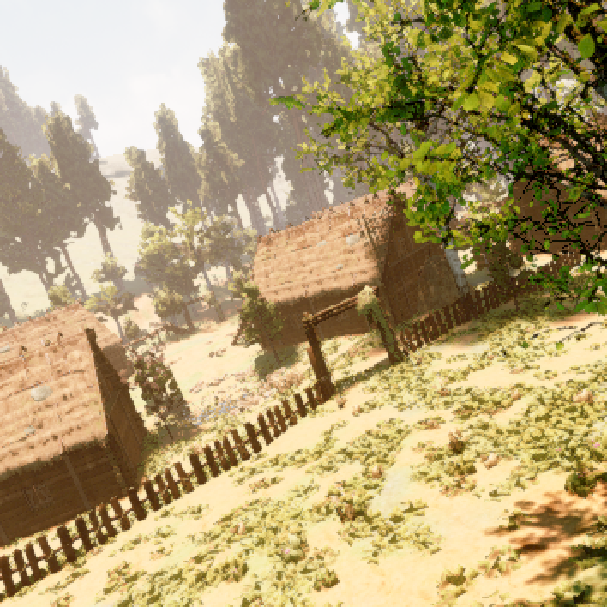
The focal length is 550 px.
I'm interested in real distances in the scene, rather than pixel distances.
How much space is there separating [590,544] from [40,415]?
23780 mm

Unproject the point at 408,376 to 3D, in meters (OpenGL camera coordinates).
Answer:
(4.25, -3.04, -22.58)

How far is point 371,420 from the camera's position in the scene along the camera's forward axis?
1959 centimetres

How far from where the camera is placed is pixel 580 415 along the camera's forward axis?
1428 cm

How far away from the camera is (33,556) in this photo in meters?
16.5

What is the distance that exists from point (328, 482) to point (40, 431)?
16.1m

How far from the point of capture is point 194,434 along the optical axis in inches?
1238

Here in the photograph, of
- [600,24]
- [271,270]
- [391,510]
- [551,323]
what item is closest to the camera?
[600,24]

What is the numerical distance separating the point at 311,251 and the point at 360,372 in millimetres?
15121

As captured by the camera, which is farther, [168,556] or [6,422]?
[6,422]

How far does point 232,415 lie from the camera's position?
32433mm

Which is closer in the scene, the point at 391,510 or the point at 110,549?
the point at 391,510

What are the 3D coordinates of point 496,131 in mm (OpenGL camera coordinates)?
(1467, 1309, -4345)

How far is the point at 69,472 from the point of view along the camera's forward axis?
2514cm

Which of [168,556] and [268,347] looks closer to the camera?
[168,556]

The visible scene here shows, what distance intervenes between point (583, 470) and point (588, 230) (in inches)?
1152

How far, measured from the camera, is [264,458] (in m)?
20.3

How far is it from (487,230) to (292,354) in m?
32.2

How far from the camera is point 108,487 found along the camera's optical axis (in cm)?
2562

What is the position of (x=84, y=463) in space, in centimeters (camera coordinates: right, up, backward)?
(-1042, -767, -2529)

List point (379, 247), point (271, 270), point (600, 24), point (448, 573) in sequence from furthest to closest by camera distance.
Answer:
1. point (271, 270)
2. point (379, 247)
3. point (448, 573)
4. point (600, 24)

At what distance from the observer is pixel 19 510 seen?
81.3 feet

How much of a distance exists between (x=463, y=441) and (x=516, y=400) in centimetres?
323
